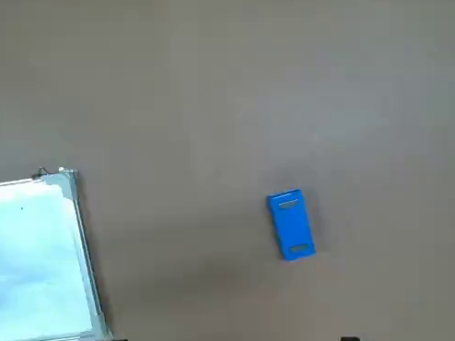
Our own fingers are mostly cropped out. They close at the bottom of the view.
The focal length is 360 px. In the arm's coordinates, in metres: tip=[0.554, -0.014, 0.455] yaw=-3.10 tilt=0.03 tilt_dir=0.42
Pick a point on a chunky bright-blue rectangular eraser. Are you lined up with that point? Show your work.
Chunky bright-blue rectangular eraser: pixel (286, 205)
Where the gripper would land: (261, 214)
Error right in the image ≈ 0.041 m
Error up in the image ≈ 0.017 m
Image right, in the arm's axes = (cos(yaw), sin(yaw)) = (cos(-3.10), sin(-3.10)) = (-0.999, -0.042)
Image up, in the arm's axes = (-sin(yaw), cos(yaw)) = (0.042, -0.999)
Move = error right · image right + error up · image up = 0.041 · (-0.999, -0.042) + 0.017 · (0.042, -0.999) = (-0.040, -0.019) m
Goal = tip + move = (0.554, -0.014) + (-0.040, -0.019) = (0.514, -0.033) m
Distance to move = √((-0.040)² + (-0.019)²) = 0.044 m
Lined up (within 0.02 m)? 0.044 ≥ 0.02, so no
